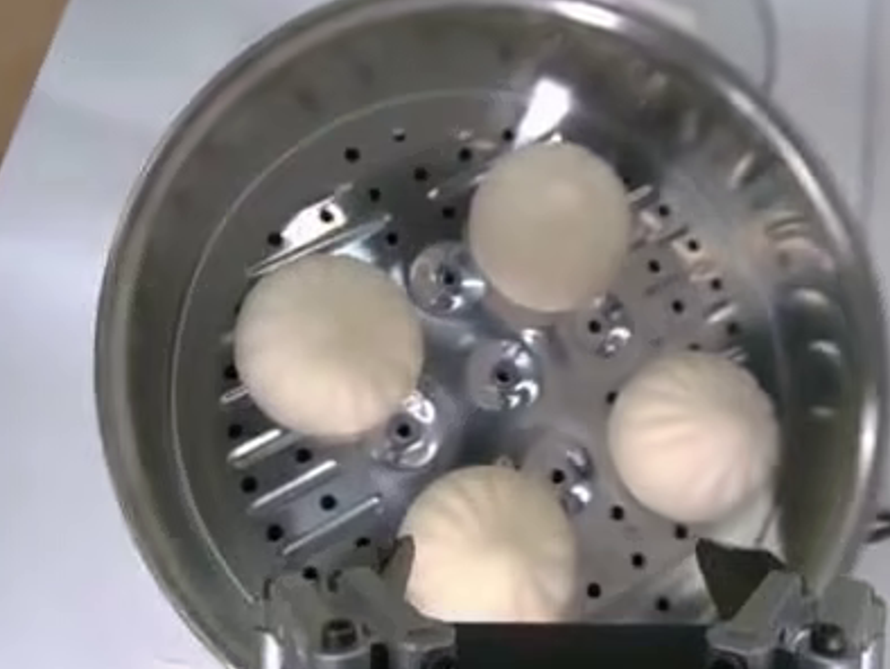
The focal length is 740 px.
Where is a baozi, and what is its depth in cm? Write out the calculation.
Location: (554, 220)
Edges: (548, 141), (548, 310)
Apparent span = 310 - 141 = 169 px
Actual span ≈ 7.4 cm
Distance from the camera = focal length · actual span / apparent span = 740 · 7.4 / 169 = 32.4 cm
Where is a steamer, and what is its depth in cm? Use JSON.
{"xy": [154, 299], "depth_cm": 27.4}
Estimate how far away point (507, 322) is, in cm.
34.5
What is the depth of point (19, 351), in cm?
44.1
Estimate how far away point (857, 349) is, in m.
0.294
